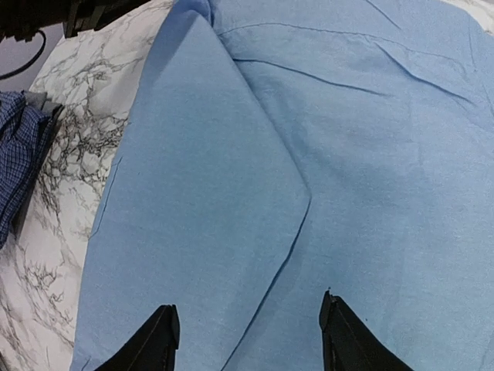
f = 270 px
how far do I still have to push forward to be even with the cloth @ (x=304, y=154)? About 0.119 metres
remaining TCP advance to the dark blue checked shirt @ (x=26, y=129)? About 0.242 metres
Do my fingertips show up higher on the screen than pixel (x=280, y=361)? Yes
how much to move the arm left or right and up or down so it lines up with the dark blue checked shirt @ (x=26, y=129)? Left: 0.314 metres; up: 0.029 metres
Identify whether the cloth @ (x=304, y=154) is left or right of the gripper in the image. Right
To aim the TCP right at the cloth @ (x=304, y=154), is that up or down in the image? Up
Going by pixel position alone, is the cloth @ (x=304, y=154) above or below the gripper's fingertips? Above
